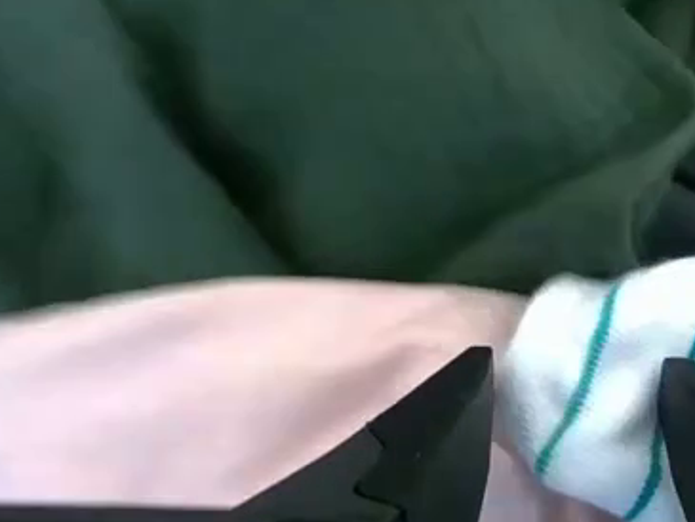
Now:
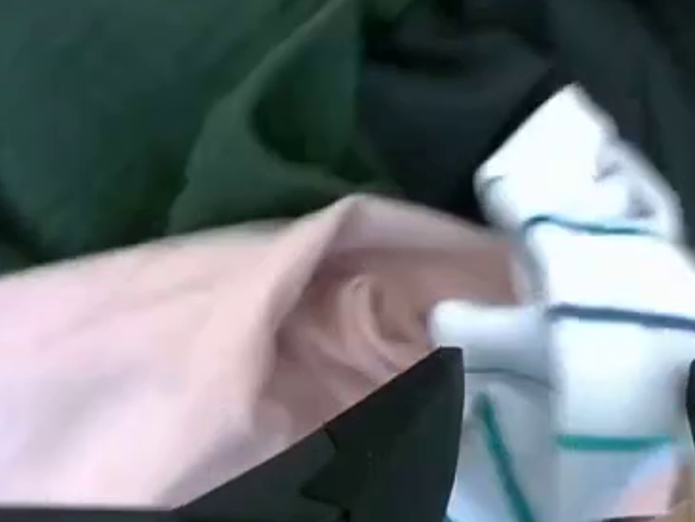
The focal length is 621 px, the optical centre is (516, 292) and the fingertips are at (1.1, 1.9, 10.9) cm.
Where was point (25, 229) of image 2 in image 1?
[295, 238]
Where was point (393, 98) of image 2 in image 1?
[678, 210]
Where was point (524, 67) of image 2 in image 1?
out of view
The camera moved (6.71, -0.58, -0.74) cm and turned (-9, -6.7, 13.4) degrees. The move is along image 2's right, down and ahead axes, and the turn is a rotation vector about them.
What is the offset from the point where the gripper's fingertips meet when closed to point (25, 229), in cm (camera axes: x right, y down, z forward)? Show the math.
In image 1: (295, 238)
Lens distortion: small
Corrected for the turn = (295, 238) rotated by (9, 6.7, -13.4) degrees = (352, 186)
Disparity in x = 352 - 25 = 327 px
Pixels from centre = 352 - 516 = -164 px
Depth = (focal length * move right - pixels from centre * move ahead) / disparity = (621 * 6.71 - (-164) * (-0.74)) / 327 = (4166.91 - 121.36) / 327 = 4045.55 / 327 = 12.4 cm
Right of the camera = (x - centre x) * depth / focal length = (25 - 516) * 12.4 / 621 = -9.8 cm
Down from the camera = (y - centre y) * depth / focal length = (229 - 292) * 12.4 / 621 = -1.3 cm
Offset = (right, down, depth) - fingertips = (-9.8, -1.3, 12.4) - (1.1, 1.9, 10.9) = (-10.9, -3.2, 1.5) cm
Between the fingers? no
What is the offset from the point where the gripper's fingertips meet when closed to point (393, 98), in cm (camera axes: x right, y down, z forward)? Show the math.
In image 1: (678, 210)
Lens distortion: small
Corrected for the turn = (678, 210) rotated by (9, 6.7, -13.4) degrees = (728, 56)
Disparity in x = 728 - 393 = 335 px
Pixels from centre = 728 - 516 = 212 px
Depth = (focal length * move right - pixels from centre * move ahead) / disparity = (621 * 6.71 - 212 * (-0.74)) / 335 = (4166.91 - (-156.88)) / 335 = 4323.79 / 335 = 12.9 cm
Right of the camera = (x - centre x) * depth / focal length = (393 - 516) * 12.9 / 621 = -2.6 cm
Down from the camera = (y - centre y) * depth / focal length = (98 - 292) * 12.9 / 621 = -4.0 cm
Offset = (right, down, depth) - fingertips = (-2.6, -4.0, 12.9) - (1.1, 1.9, 10.9) = (-3.7, -5.9, 2.0) cm
Between the fingers? no
